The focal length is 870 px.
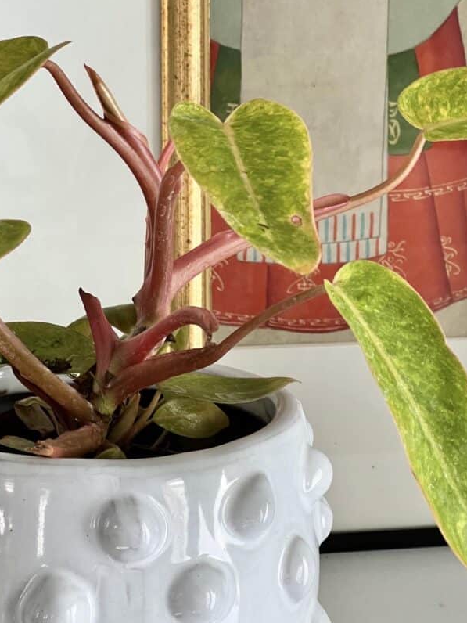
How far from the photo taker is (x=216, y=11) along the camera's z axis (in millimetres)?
737

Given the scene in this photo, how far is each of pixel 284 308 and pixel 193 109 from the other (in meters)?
0.12

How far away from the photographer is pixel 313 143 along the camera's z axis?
77cm

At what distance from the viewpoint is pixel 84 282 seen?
770mm

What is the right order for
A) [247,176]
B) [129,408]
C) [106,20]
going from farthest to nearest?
[106,20]
[129,408]
[247,176]

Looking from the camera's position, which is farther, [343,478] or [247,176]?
[343,478]

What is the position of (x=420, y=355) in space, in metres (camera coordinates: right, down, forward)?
(0.09, 0.02, 0.41)

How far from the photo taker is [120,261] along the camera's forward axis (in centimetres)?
78

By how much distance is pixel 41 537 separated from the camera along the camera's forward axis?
411mm

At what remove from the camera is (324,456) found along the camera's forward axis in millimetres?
503

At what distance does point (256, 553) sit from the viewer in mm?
441

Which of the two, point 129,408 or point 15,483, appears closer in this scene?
point 15,483

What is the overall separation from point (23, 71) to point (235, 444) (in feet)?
0.69

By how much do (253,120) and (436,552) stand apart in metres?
0.60

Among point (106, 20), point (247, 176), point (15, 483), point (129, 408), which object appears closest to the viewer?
point (247, 176)

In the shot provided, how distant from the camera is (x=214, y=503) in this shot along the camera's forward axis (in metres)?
0.43

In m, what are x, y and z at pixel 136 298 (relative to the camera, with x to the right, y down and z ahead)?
(-0.06, -0.01, 0.50)

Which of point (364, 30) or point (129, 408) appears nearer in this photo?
point (129, 408)

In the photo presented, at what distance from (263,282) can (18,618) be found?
1.42 feet

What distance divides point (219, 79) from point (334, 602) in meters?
0.46

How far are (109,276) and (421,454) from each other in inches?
17.8

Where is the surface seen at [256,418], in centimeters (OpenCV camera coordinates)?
(1, 7, 56)

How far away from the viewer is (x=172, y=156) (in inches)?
25.3
